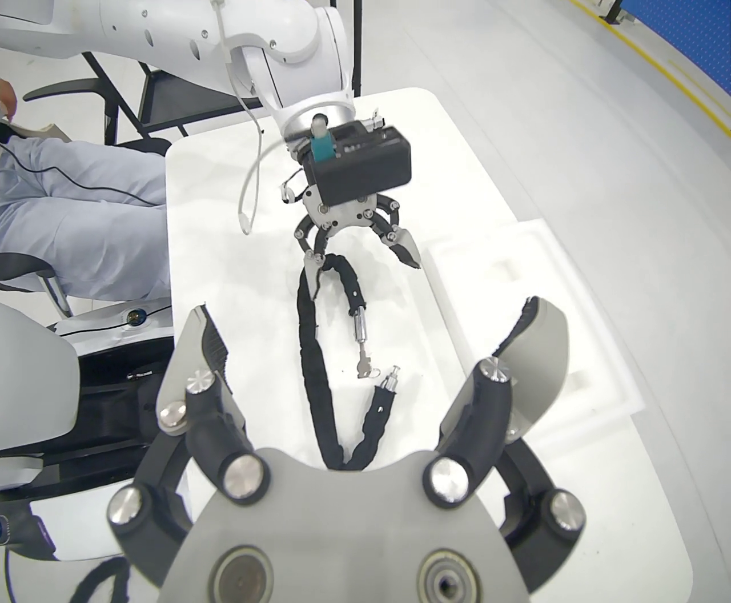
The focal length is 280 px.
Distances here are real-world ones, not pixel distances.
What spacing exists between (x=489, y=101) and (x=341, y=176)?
1.841 m

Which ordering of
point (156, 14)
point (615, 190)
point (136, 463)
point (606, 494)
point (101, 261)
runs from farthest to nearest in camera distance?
point (615, 190) > point (136, 463) > point (101, 261) > point (606, 494) > point (156, 14)

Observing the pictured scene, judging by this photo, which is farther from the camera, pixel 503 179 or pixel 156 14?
pixel 503 179

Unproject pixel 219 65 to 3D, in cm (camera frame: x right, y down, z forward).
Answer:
(-13.4, -22.2, 25.3)

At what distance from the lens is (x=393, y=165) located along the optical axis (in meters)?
0.181

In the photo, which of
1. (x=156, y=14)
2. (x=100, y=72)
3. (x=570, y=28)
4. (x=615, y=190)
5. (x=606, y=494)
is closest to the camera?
(x=156, y=14)

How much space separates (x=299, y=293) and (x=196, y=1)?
338 millimetres

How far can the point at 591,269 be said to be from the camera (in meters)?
1.098

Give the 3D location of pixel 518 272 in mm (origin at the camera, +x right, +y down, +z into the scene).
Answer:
(248, -28, 409)

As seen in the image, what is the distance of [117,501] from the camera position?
62mm

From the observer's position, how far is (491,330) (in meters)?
0.375

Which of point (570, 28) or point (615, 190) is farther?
point (570, 28)

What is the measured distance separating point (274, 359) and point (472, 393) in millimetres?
359

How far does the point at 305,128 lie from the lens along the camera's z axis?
0.256 metres

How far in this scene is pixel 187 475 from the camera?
0.339 meters

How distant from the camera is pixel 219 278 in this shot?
0.443m

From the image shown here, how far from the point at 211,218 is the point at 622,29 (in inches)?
132.69

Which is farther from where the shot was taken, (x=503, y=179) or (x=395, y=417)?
(x=503, y=179)

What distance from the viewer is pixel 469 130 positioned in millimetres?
1413

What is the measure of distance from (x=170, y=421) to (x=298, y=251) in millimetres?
400

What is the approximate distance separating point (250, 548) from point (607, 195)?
5.940 feet

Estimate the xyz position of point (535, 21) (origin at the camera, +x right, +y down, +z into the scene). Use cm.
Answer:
(137.8, -207.0, 185.4)

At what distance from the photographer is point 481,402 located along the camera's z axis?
0.241ft
